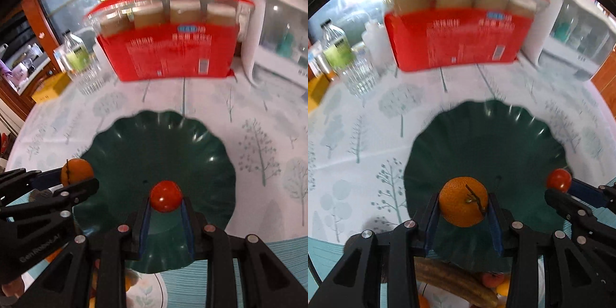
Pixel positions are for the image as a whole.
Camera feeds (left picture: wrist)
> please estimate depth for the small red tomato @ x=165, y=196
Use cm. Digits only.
11.0
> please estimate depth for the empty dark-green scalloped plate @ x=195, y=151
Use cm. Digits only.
21.0
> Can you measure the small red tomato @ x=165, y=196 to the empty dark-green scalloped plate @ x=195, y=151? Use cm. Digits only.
11.7
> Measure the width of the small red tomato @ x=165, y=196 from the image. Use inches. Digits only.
1.1
